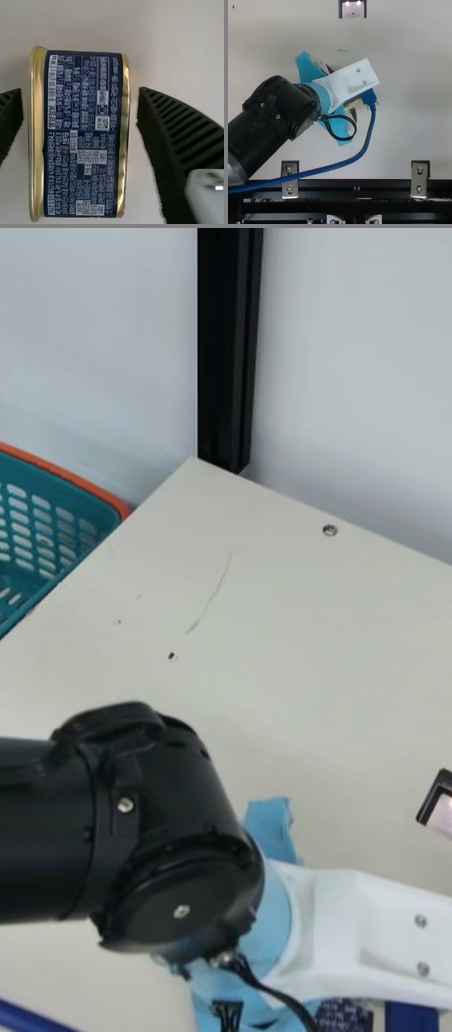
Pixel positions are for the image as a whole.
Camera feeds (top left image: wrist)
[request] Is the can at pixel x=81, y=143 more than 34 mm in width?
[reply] Yes
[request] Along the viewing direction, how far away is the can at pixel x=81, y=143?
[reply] 120 mm
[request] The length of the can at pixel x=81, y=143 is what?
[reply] 91 mm
